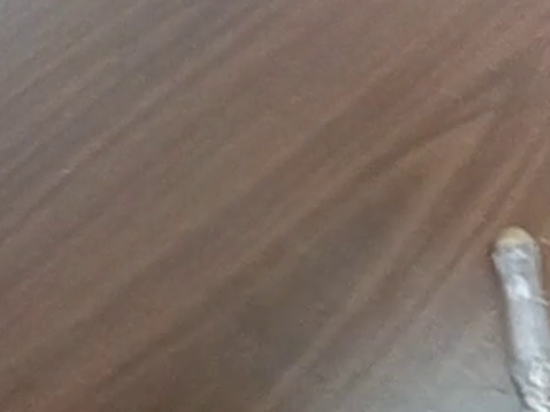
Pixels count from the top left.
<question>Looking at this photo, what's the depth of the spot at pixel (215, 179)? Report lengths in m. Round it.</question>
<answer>The spot at pixel (215, 179) sits about 0.29 metres away.</answer>
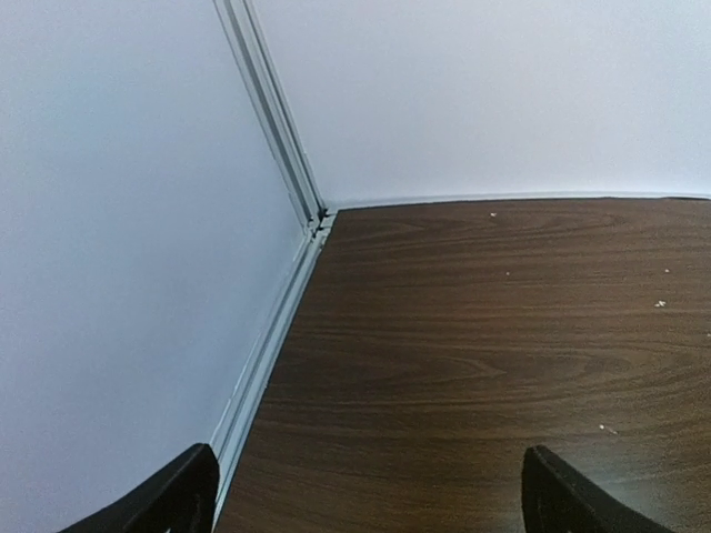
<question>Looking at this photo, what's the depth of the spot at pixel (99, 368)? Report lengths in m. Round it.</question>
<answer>The spot at pixel (99, 368) sits about 0.20 metres away.</answer>
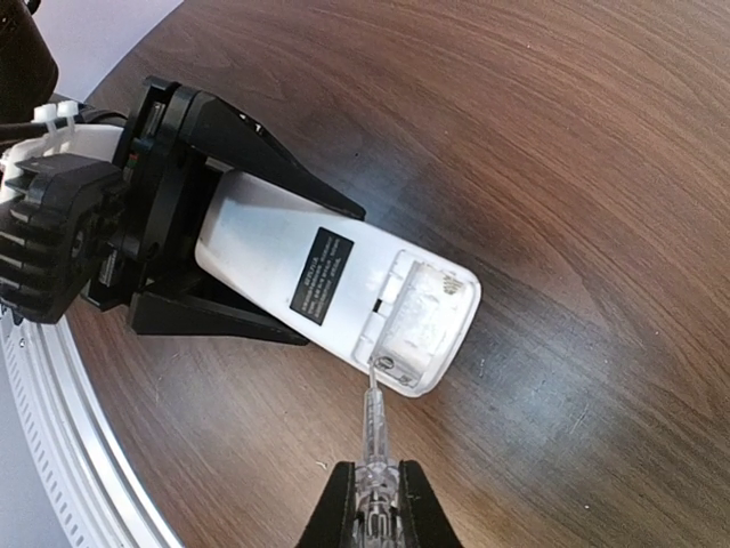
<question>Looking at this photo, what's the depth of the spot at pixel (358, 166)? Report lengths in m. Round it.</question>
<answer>The spot at pixel (358, 166) sits about 0.24 metres away.</answer>
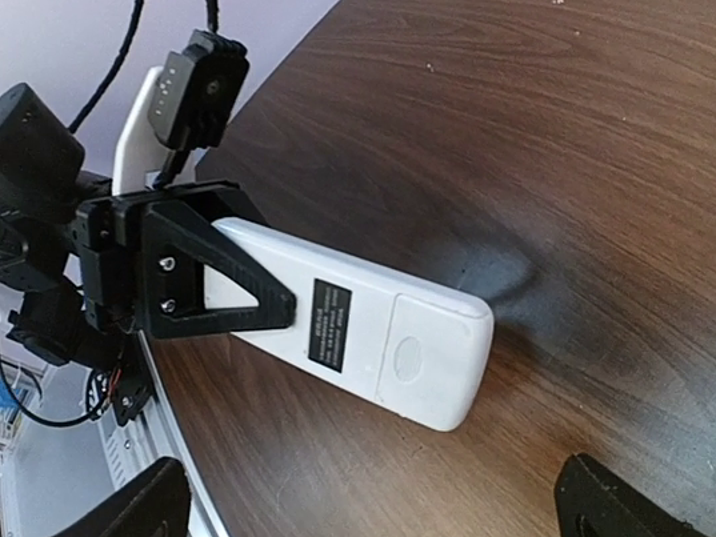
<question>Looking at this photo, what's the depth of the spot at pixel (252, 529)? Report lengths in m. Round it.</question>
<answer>The spot at pixel (252, 529) sits about 0.29 metres away.</answer>
